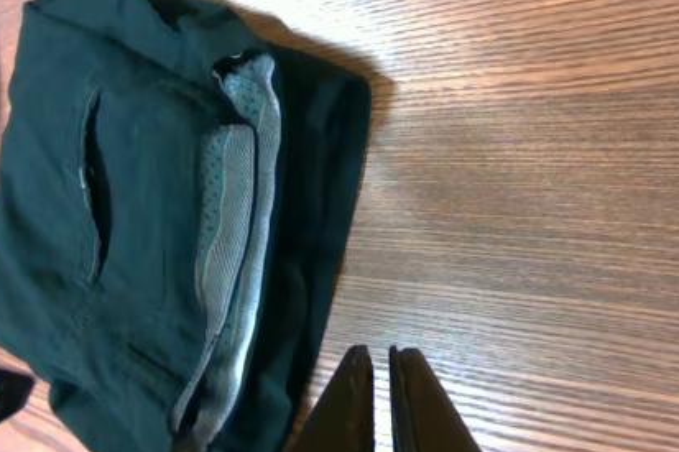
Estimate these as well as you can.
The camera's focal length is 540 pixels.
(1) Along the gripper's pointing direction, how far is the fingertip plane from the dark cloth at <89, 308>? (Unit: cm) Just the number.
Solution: 17.8
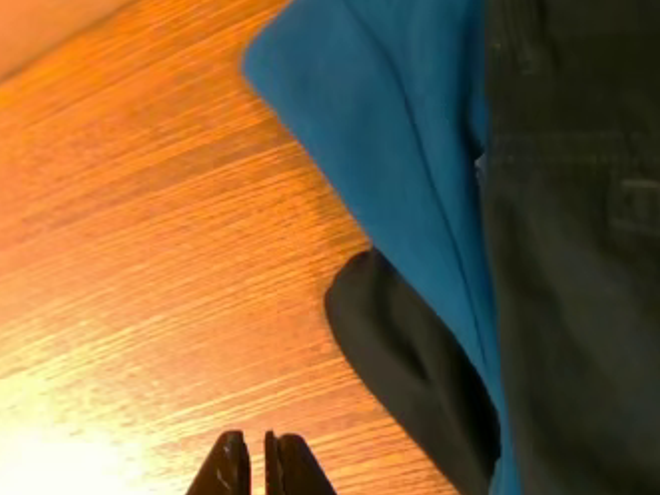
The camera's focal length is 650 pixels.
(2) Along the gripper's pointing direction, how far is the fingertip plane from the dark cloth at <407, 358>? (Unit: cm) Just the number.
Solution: 11.9
